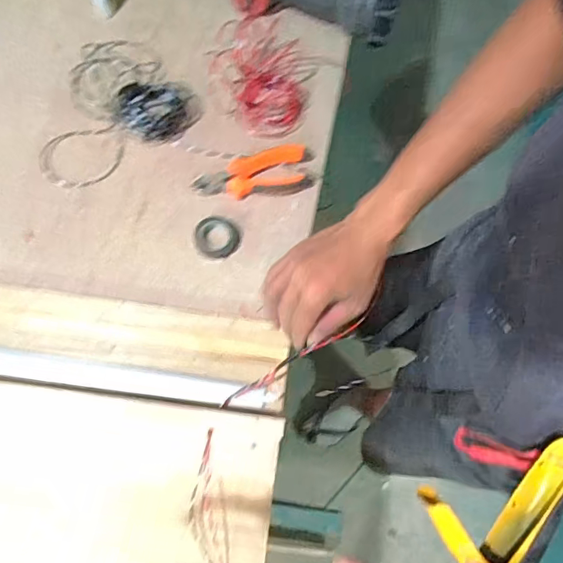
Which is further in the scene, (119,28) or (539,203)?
(119,28)

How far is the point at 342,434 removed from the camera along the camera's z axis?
1366mm

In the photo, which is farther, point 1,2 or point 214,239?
point 1,2

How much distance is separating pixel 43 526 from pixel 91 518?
5.1cm

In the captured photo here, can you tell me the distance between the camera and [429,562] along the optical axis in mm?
1333

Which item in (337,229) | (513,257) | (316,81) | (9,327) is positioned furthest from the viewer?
(316,81)

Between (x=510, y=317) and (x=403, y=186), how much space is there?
5.57 inches

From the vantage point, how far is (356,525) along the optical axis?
134.1 centimetres

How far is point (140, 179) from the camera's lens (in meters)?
0.60

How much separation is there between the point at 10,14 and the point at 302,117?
18.76 inches

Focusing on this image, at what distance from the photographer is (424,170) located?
40.9 cm

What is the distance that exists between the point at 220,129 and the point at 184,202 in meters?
0.12

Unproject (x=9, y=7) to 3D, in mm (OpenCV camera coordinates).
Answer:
(-420, -422, 698)

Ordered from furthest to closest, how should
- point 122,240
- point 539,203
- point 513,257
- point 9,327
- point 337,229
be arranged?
1. point 122,240
2. point 9,327
3. point 337,229
4. point 513,257
5. point 539,203

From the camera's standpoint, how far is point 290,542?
4.203 ft

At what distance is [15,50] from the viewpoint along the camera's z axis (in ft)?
2.17

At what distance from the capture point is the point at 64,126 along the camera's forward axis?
2.042 ft

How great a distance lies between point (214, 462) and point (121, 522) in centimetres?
13.2

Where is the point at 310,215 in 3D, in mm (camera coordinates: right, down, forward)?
(39, -90, 626)

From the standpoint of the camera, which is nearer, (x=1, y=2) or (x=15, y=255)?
(x=15, y=255)

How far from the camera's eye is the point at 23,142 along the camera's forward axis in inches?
23.95

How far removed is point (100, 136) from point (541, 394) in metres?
0.59

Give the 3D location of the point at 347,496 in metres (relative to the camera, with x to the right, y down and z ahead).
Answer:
(0.201, 0.652, 1.360)
